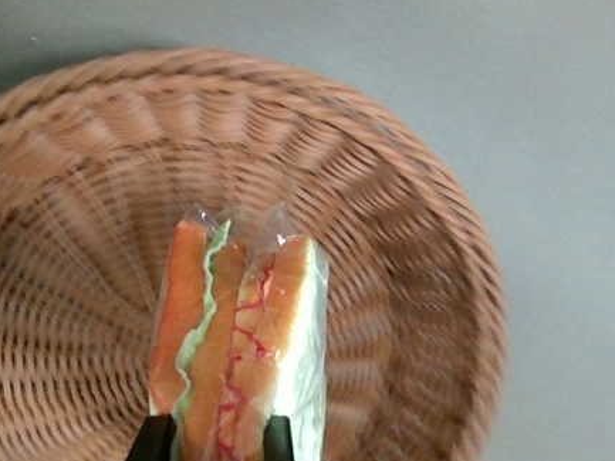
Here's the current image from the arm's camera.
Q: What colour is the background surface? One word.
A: Gray
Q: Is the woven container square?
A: No, it's round.
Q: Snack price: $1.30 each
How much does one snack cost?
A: One snack costs $1.30.
Q: Depth check: is the point at (475, 302) in front of the point at (612, 372) from the camera's point of view? Write 1 for yes and 0 for no.
A: 1
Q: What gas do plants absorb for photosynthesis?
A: Plants absorb carbon dioxide for photosynthesis.
Q: What's the distance to the point at (419, 460) from the camera position, in millimetres? Number only.
A: 291
Q: In terms of distance to the camera, which is greater: the point at (333, 420) or the point at (458, 246)?
A: point at (333, 420)
Q: I'm trying to figure out if the point at (580, 426) or the point at (101, 312) is closer to the camera. Which?
A: point at (101, 312)
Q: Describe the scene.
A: A round, brown wicker basket sits on a plain gray surface. Inside it is a hot dog in clear plastic wrapping, with green lettuce and a red squiggle of sauce. Two dark gripper tips are at the bottom edge, on either side of the hot dog.
